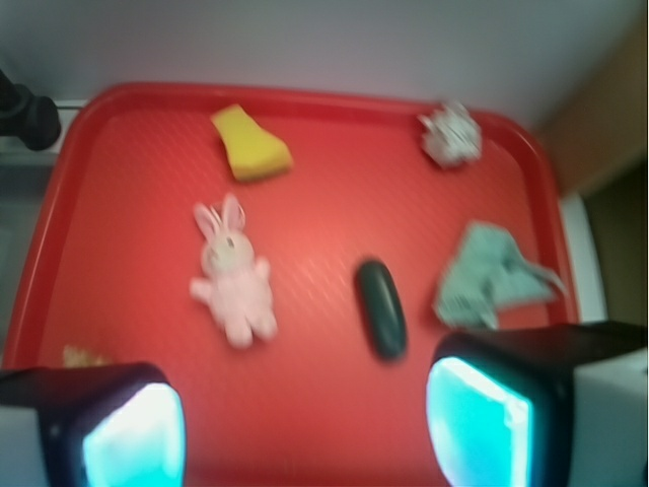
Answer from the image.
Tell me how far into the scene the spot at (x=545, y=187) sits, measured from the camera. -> 0.260 meters
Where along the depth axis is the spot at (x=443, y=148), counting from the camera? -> 0.256 meters
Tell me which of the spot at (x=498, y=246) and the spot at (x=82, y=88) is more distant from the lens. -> the spot at (x=82, y=88)
